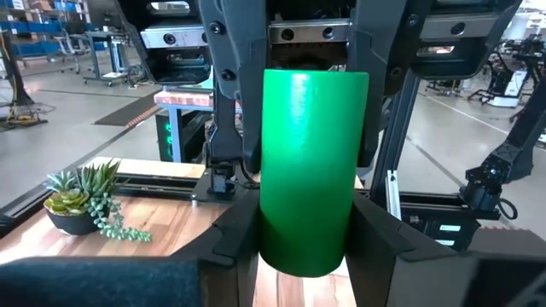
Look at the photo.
Need to know how long the green cylinder block at pixel (313,99) is before moving on. Tell me briefly.
Answer:
It comes to about 60 mm.
Is the green cylinder block at pixel (313,99) small enough across to fit a 50 mm opening?
Answer:
Yep
How far does the green cylinder block at pixel (313,99) lie from the point of view of this shot? Tell me briefly.
Answer:
The green cylinder block at pixel (313,99) sits about 72 mm away.
